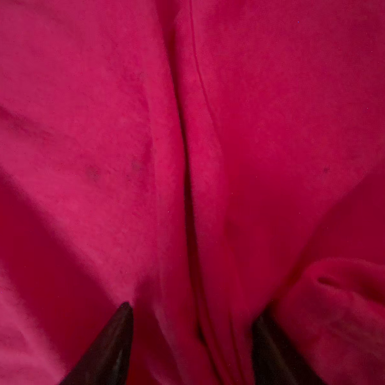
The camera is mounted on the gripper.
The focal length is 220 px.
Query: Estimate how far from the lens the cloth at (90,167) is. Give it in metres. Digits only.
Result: 0.097
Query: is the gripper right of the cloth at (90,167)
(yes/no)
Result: yes
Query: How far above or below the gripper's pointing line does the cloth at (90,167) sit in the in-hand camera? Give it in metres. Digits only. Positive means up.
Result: 0.053
